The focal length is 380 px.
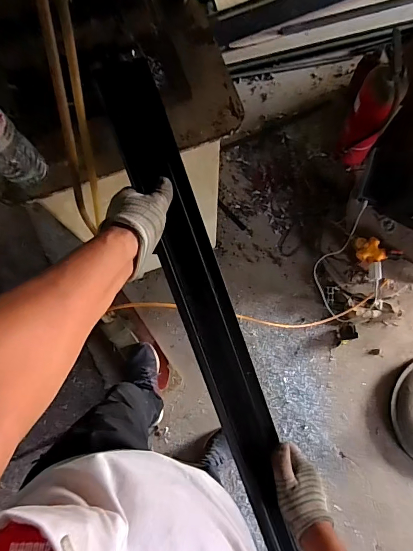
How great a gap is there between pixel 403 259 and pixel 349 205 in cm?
22.3

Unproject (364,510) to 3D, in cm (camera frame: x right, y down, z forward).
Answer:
(56.2, 83.8, 127.2)

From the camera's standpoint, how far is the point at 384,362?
1348 mm

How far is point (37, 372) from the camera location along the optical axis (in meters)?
0.294

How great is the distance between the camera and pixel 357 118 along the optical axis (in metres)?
1.253

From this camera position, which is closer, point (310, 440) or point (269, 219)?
point (310, 440)

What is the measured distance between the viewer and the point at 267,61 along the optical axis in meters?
1.598

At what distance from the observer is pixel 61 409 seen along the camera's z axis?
1.358 meters

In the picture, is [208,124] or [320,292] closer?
[208,124]

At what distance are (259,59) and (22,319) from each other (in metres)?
1.627

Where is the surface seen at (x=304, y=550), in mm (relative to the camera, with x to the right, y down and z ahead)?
(130, 364, 474)

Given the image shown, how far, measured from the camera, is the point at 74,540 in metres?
0.192

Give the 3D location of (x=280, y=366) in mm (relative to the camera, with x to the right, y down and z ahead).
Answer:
(272, 334, 1364)

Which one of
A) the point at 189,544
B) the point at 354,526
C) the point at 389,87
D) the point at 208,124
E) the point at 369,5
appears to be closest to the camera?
the point at 189,544

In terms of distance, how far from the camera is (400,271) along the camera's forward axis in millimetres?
1066

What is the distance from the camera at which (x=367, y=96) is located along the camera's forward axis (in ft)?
3.872

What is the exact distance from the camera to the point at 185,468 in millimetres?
486

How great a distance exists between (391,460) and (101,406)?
111.9cm

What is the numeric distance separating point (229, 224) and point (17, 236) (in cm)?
76.9

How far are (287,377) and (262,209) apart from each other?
64.0 centimetres

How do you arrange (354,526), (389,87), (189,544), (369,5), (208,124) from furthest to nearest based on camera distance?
(369,5) > (354,526) > (389,87) > (208,124) > (189,544)

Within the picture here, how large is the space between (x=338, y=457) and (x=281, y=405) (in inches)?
10.82

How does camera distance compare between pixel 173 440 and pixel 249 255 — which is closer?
pixel 173 440
